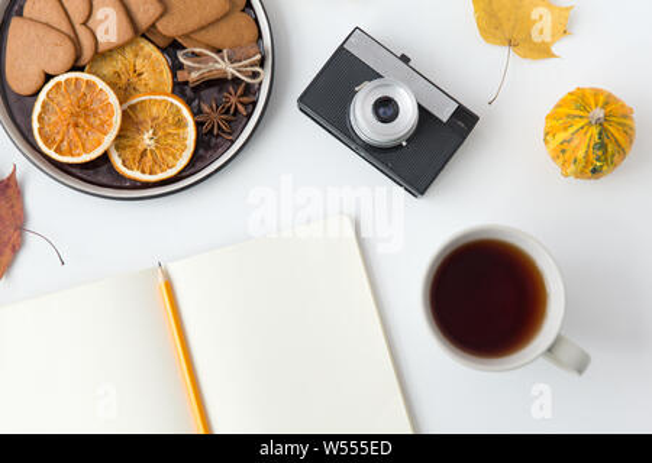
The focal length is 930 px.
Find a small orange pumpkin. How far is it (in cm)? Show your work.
Position in the image: (590, 133)
Endpoints: (561, 170), (617, 99)
Size in pixels = √((617 - 561)² + (170 - 99)²) = 90 px
Real size ≈ 6.1 cm
Depth = focal length · real size / size in pixels = 930 · 6.1 / 90 = 63.0 cm
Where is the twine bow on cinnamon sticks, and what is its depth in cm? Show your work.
Position in the image: (220, 65)
Endpoints: (177, 73), (260, 62)
Size in pixels = √((260 - 177)² + (73 - 62)²) = 84 px
Real size ≈ 5.8 cm
Depth = focal length · real size / size in pixels = 930 · 5.8 / 84 = 64.2 cm
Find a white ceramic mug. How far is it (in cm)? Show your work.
Position in the image: (551, 319)
Endpoints: (455, 235), (580, 374)
Size in pixels = √((580 - 455)² + (374 - 235)²) = 187 px
Real size ≈ 11.8 cm
Depth = focal length · real size / size in pixels = 930 · 11.8 / 187 = 58.7 cm
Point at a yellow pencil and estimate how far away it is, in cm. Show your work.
Position in the image: (183, 353)
Endpoints: (158, 264), (205, 433)
Size in pixels = √((205 - 158)² + (433 - 264)²) = 175 px
Real size ≈ 12.0 cm
Depth = focal length · real size / size in pixels = 930 · 12.0 / 175 = 63.8 cm
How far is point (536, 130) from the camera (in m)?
0.660
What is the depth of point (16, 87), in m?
0.648
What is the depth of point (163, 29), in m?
0.643
